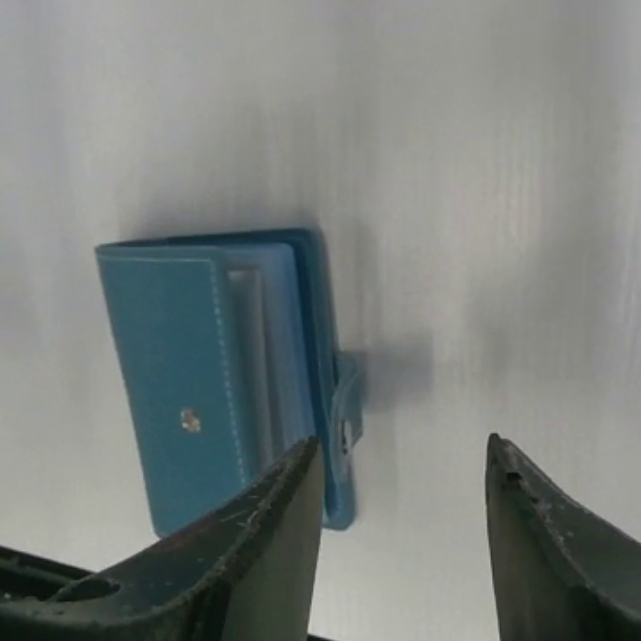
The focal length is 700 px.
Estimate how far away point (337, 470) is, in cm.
23.0
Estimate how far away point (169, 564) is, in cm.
8.1
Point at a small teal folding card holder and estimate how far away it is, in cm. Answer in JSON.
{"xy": [233, 369], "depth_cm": 19.6}
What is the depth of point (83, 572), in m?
0.303
